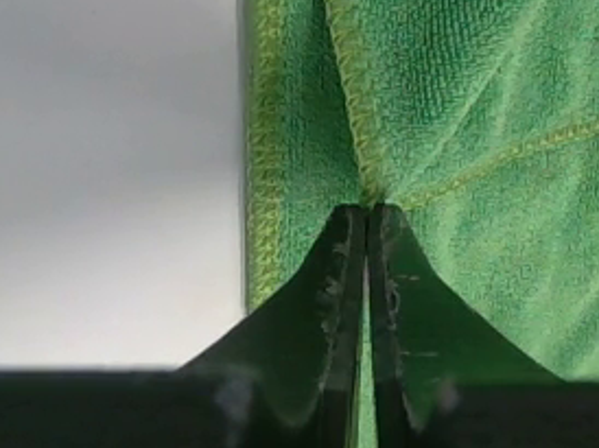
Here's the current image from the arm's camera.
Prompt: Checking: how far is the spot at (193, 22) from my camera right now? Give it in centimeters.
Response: 13.8

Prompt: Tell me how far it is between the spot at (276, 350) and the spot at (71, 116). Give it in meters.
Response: 0.067

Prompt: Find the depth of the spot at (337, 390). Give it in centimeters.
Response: 7.7

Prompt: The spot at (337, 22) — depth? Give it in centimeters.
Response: 14.6

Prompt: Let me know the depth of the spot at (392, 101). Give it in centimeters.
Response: 15.7

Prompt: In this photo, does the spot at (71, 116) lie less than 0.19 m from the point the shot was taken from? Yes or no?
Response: yes

